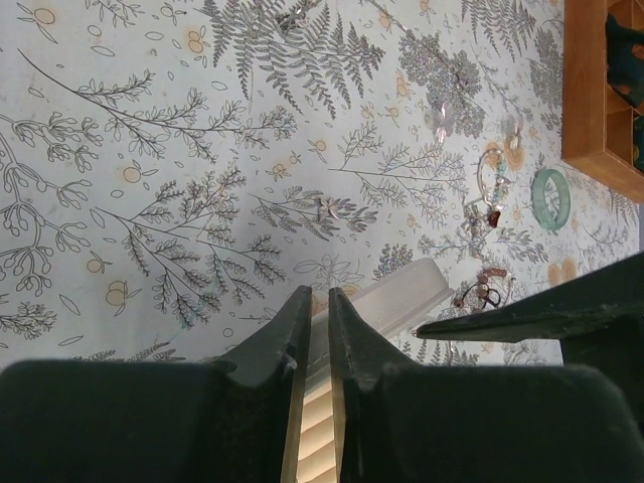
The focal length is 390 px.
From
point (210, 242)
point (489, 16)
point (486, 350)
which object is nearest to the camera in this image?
point (210, 242)

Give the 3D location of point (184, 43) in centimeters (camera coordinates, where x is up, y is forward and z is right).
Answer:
(12.7, 24.1, -8.7)

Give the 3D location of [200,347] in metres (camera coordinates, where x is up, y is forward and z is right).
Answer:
(-0.062, 0.238, -0.075)

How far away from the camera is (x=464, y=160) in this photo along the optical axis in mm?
390

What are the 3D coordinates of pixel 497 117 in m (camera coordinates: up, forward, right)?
(0.143, 0.427, 0.191)

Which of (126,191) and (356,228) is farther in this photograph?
(356,228)

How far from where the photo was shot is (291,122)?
282 millimetres

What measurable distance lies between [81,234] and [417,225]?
10.05 inches

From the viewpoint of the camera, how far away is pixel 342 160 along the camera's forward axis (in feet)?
1.002

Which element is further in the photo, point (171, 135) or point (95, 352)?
point (171, 135)

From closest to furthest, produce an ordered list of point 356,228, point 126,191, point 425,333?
point 425,333 < point 126,191 < point 356,228

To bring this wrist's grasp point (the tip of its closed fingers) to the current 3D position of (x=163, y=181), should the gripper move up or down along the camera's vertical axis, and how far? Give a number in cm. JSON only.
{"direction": "up", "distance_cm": 5.7}

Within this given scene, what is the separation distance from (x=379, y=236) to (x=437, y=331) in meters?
0.143

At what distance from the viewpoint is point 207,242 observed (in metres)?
0.244

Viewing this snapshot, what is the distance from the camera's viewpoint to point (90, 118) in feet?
0.693

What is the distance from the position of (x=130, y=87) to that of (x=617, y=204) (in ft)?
2.233

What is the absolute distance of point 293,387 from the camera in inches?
3.33

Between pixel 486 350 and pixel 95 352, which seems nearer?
pixel 95 352

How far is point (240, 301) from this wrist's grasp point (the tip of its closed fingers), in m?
0.118

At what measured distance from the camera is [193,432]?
3.3cm

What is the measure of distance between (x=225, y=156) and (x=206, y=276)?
0.078m

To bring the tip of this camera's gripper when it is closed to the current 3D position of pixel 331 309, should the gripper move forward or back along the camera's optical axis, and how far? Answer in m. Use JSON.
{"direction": "back", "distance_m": 0.022}

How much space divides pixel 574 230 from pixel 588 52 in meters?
0.227

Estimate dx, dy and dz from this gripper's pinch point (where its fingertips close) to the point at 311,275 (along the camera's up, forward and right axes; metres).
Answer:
(-0.002, 0.136, -0.005)

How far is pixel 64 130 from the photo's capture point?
0.671ft

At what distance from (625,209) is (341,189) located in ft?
1.845

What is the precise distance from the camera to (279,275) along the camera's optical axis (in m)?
0.271
